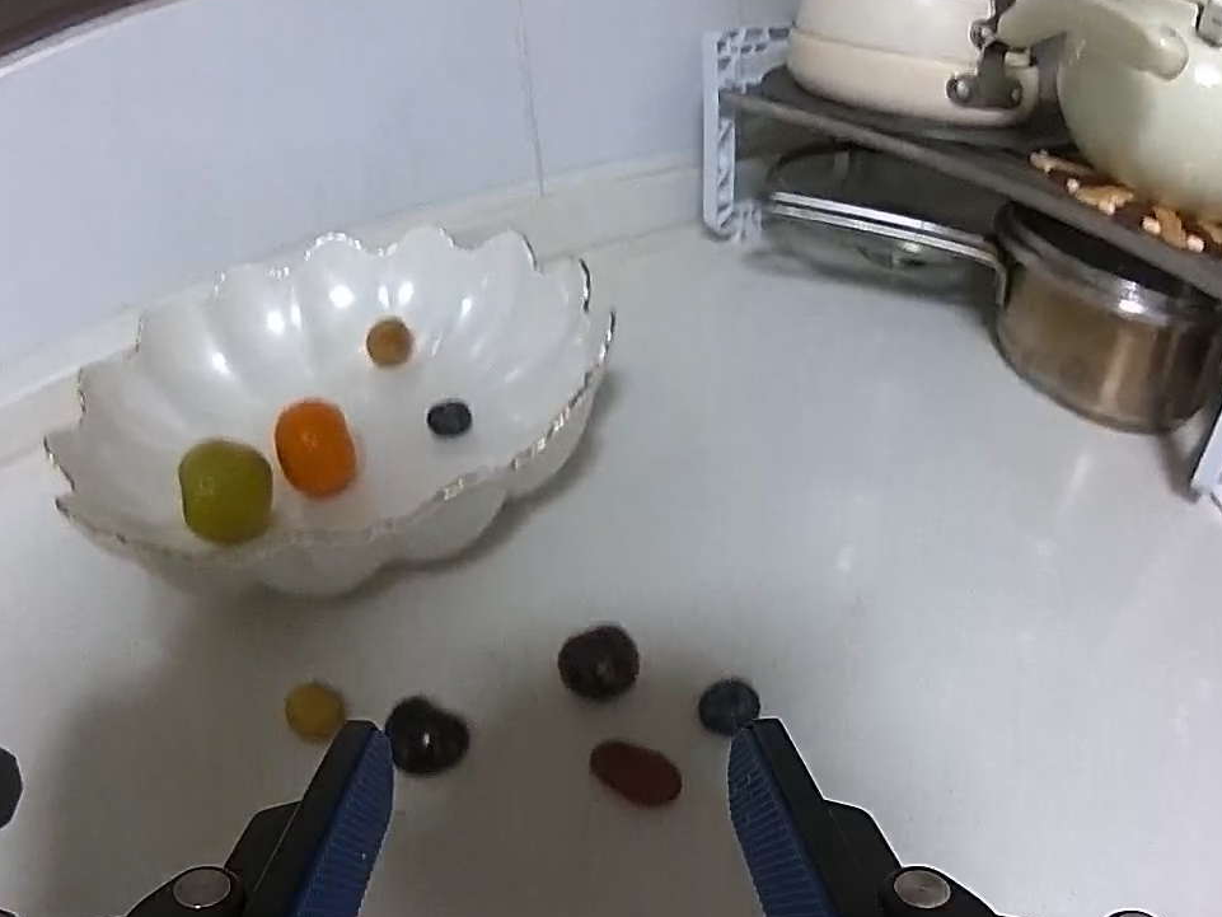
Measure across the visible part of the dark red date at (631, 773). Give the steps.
Actual size ≈ 3.2 cm
Endpoints: (590, 759), (681, 790)
Size in the image = √((681 - 590)² + (790 - 759)²) = 96 px
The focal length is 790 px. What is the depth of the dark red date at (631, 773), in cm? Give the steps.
Distance = focal length × actual size / size in the image = 790 × 3.2 / 96 = 26.3 cm
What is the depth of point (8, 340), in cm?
41.2
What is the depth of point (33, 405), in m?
0.43
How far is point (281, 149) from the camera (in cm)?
43.7
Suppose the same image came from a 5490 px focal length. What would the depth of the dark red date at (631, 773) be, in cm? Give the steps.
Distance = focal length × actual size / size in the image = 5490 × 3.2 / 96 = 183.0 cm
